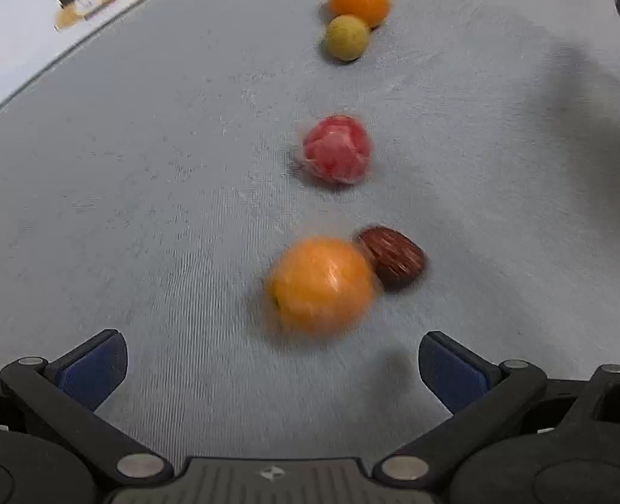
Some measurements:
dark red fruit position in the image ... (394, 257)
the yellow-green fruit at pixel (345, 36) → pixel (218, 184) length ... 11.3 cm
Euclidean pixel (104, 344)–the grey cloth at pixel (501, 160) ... 18.2 cm
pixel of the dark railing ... dark railing not found
